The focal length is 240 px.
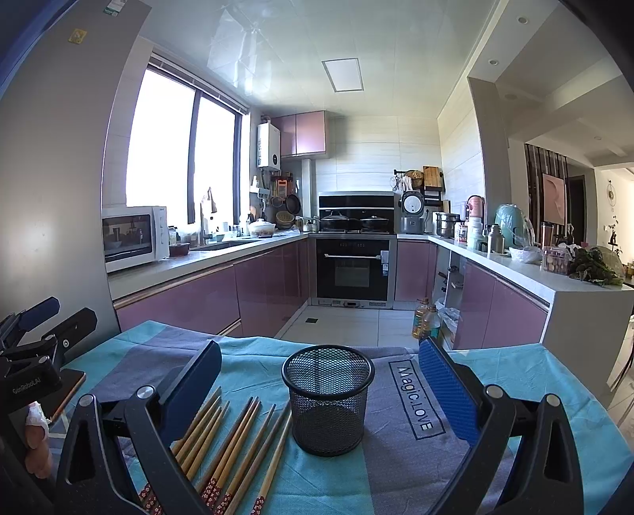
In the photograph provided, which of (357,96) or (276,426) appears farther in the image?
(357,96)

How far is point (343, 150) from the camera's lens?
2741 mm

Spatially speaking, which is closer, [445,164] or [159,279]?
[159,279]

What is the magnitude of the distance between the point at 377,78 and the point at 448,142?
3.576 feet

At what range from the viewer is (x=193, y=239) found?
1.51 meters

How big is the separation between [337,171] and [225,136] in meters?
1.41

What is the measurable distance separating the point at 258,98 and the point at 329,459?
9.278 ft

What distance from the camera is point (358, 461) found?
197 mm

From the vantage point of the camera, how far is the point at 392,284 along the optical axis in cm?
244.1

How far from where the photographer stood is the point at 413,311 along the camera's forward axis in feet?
7.89

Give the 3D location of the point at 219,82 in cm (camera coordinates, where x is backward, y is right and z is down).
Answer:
(-155.3, -90.3, -175.3)

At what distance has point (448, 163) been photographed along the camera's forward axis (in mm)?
2262

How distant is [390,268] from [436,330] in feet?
2.93

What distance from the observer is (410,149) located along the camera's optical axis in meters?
2.56

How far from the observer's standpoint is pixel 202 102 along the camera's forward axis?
5.218 feet

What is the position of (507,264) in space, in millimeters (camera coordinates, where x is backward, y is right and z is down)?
(-767, 762, -43)

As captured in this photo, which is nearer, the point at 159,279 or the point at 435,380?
the point at 435,380

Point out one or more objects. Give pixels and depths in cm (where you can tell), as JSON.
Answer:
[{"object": "oven", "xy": [353, 269], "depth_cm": 251.6}, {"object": "black mesh cup", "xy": [328, 396]}, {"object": "chopsticks", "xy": [234, 448], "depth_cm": 20.5}]
